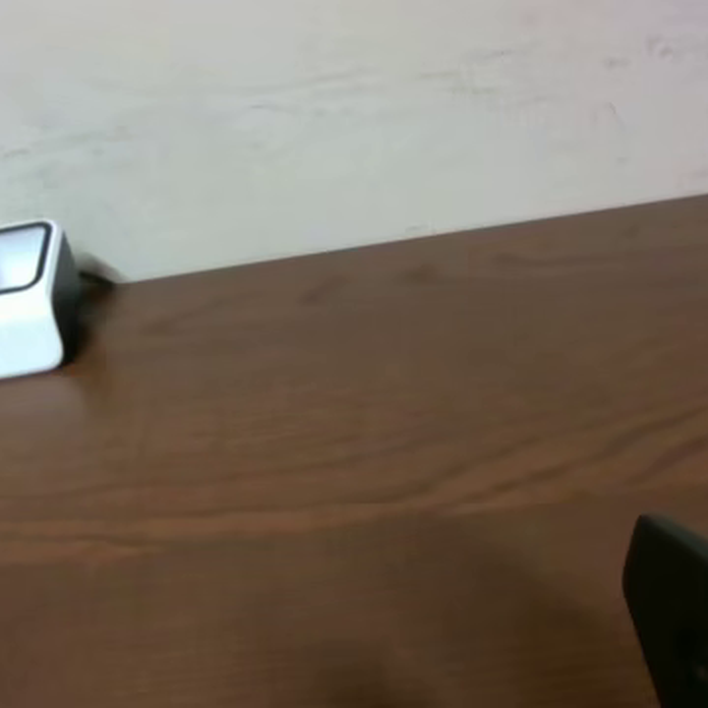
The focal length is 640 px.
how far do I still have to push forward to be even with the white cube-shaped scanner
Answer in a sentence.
Along where the gripper points, the separation between its tips and the white cube-shaped scanner is 36.9 centimeters.
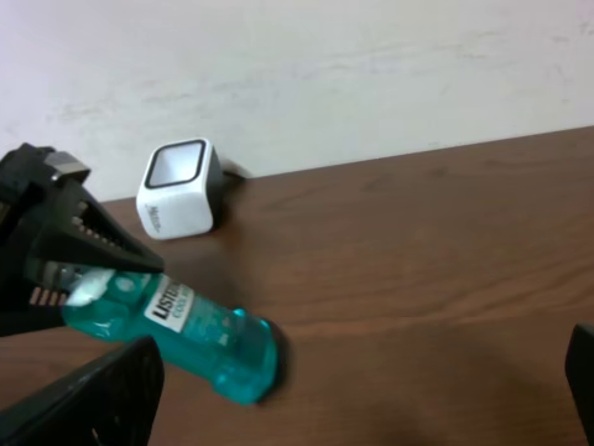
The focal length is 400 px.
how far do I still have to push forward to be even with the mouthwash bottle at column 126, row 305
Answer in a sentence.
Along where the gripper points, the separation between its tips and the mouthwash bottle is 11.6 centimeters.
